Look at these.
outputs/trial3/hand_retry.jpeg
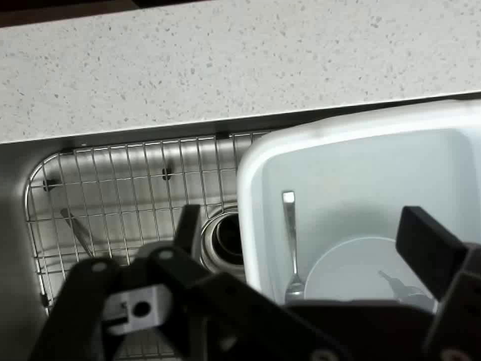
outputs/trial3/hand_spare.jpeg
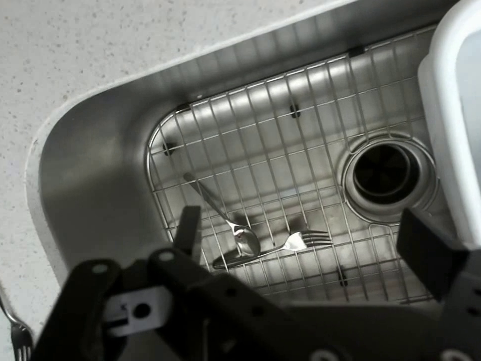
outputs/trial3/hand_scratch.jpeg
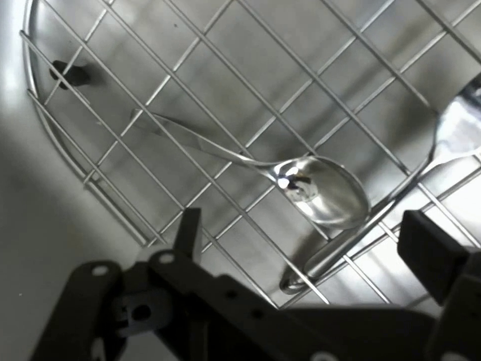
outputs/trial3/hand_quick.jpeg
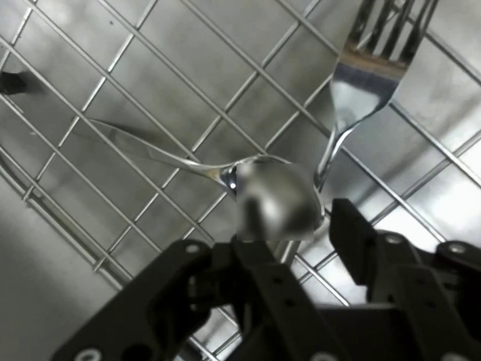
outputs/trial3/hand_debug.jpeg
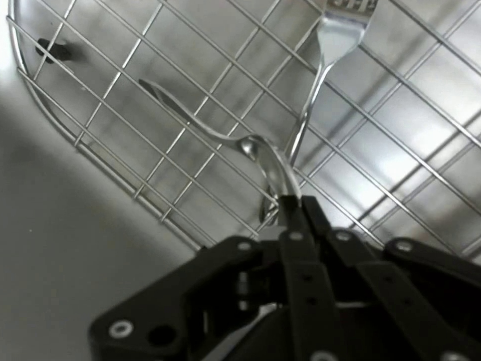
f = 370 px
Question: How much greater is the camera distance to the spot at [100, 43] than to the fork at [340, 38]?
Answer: 59 mm

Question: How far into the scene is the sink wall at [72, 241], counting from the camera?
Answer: 242 mm

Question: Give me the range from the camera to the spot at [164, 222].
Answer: 289 mm

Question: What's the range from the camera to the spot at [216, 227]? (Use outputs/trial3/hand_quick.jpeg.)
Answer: 211 mm

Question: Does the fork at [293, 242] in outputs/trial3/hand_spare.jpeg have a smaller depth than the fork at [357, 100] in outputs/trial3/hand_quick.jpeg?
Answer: No

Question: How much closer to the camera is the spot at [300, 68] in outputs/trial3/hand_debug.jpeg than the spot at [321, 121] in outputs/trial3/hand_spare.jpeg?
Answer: 267 mm

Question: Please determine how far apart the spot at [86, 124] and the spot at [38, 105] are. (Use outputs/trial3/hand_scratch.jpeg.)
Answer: 34 mm

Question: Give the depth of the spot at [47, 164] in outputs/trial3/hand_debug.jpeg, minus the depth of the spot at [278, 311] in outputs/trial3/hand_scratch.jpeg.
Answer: 185 mm

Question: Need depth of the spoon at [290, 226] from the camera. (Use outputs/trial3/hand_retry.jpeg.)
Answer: 517 mm

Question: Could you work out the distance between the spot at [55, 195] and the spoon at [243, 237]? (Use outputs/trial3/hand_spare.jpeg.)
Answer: 281 mm

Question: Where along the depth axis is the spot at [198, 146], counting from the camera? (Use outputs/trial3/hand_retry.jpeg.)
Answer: 561 mm

